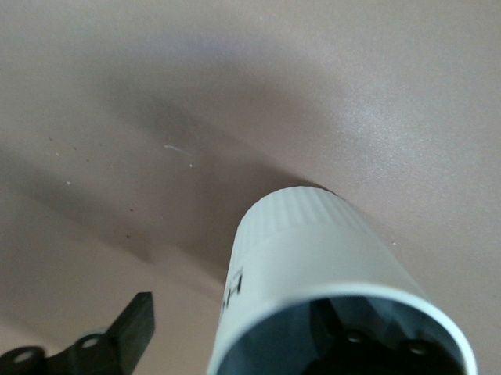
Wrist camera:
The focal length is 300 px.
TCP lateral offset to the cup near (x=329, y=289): right 34 mm
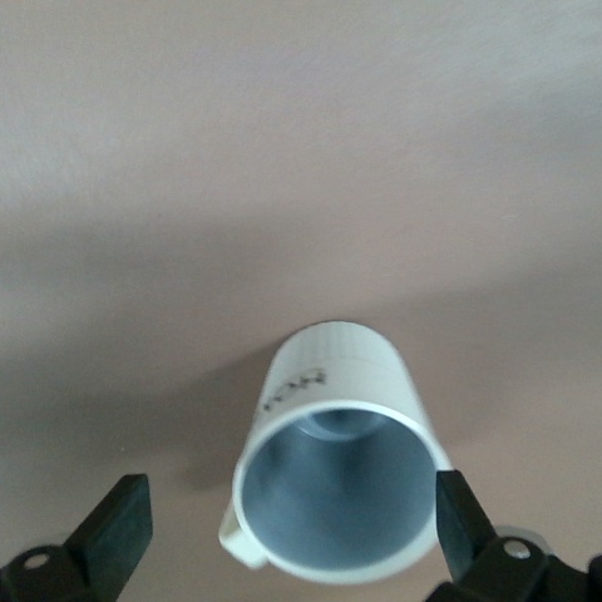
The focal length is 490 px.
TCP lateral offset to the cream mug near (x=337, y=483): right 16 mm
